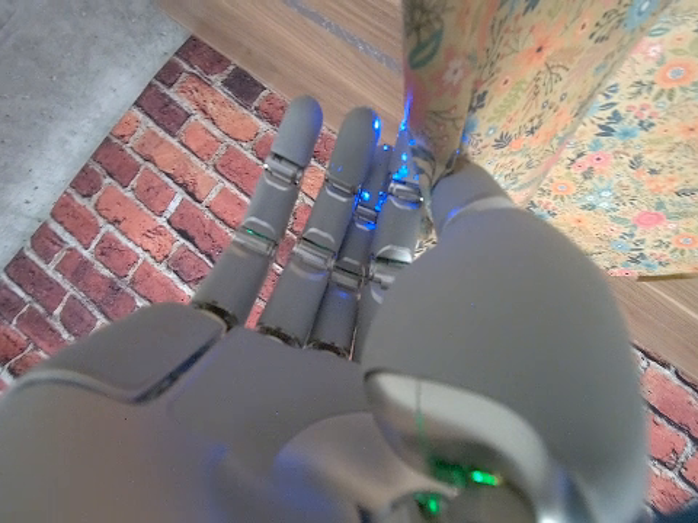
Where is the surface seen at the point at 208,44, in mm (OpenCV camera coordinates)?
(-299, -429, 714)

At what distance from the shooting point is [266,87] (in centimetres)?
69.8

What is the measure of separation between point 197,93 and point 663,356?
1017mm

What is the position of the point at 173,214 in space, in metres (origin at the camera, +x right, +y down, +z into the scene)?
(-0.356, -0.088, 0.670)

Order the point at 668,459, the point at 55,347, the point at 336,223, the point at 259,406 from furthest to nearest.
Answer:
the point at 55,347 → the point at 668,459 → the point at 336,223 → the point at 259,406

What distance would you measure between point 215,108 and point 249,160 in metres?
0.131

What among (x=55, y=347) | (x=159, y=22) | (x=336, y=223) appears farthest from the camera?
(x=159, y=22)

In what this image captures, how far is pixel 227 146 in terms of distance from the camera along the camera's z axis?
684 millimetres

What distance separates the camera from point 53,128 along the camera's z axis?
0.683 m

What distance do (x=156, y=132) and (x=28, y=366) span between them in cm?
50.3

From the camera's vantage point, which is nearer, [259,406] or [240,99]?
[259,406]

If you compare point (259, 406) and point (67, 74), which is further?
point (67, 74)

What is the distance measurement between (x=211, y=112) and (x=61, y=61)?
271 millimetres

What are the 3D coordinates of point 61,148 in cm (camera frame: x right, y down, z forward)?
(-60.9, -22.0, 70.7)

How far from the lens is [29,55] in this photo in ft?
1.961

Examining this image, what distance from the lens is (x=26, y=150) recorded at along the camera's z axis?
0.665m

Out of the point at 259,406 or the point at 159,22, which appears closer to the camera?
the point at 259,406

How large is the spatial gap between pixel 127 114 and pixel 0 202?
29.4 cm

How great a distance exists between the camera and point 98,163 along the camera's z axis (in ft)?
2.284

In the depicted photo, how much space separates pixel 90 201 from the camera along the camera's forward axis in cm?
68.7

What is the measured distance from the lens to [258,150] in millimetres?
679

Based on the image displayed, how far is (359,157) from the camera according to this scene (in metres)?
0.131

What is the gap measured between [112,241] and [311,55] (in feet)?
1.719
